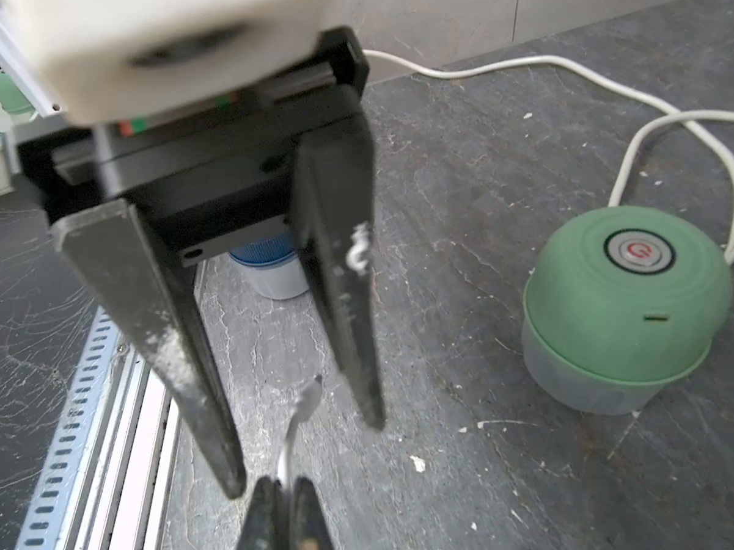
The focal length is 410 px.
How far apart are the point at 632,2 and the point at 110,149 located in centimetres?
78.8

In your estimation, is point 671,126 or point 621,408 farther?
point 671,126

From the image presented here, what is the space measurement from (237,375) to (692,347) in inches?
11.96

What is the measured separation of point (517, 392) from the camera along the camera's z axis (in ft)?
1.054

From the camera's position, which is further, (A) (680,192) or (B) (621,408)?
(A) (680,192)

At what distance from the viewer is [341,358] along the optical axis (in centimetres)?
14.0

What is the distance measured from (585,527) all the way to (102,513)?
33.9 cm

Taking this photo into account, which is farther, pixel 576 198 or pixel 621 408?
pixel 576 198

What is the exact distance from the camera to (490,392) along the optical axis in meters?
0.323

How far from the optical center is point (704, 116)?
1.447ft

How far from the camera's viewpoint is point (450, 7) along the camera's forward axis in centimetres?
62.1

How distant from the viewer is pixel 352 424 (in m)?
0.320

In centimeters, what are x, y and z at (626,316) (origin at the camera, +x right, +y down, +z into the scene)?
(12.2, 1.8, 22.7)

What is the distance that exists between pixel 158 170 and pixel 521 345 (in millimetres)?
304

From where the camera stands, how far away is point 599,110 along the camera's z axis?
48.1cm

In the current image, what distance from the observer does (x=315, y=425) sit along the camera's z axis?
0.323m

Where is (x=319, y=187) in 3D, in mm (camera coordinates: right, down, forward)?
(-14, -22, 111)
